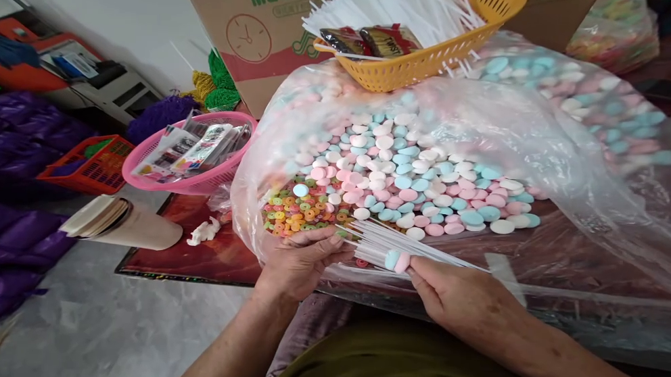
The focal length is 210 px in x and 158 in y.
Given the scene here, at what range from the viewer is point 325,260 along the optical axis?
0.866ft

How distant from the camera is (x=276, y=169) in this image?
347mm

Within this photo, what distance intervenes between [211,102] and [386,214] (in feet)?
5.932

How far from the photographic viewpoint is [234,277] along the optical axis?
0.331 meters

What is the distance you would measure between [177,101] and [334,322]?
220.2 cm

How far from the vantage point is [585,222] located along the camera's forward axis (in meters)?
0.236

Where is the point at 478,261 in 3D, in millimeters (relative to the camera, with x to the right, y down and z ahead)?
(193, 132, 302)

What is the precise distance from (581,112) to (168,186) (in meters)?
0.673

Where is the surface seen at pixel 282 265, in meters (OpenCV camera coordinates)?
(-0.057, 0.109, 0.217)

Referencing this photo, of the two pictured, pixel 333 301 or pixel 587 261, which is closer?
pixel 587 261

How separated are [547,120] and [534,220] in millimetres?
182

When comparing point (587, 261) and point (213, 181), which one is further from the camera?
point (213, 181)

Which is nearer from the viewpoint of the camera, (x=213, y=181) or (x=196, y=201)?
(x=213, y=181)

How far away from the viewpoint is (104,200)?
0.927ft

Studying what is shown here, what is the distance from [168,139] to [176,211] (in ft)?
0.674

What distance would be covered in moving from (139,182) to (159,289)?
3.694 ft

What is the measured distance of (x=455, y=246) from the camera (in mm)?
319

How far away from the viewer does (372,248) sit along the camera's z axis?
1.045ft

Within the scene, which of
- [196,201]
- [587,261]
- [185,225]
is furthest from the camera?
[196,201]

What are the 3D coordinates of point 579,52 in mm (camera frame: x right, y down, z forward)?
(438, -324, 437)

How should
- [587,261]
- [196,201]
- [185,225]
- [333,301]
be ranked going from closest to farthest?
1. [587,261]
2. [333,301]
3. [185,225]
4. [196,201]

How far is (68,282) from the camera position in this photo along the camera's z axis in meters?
1.241

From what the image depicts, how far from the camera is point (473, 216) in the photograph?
320 mm
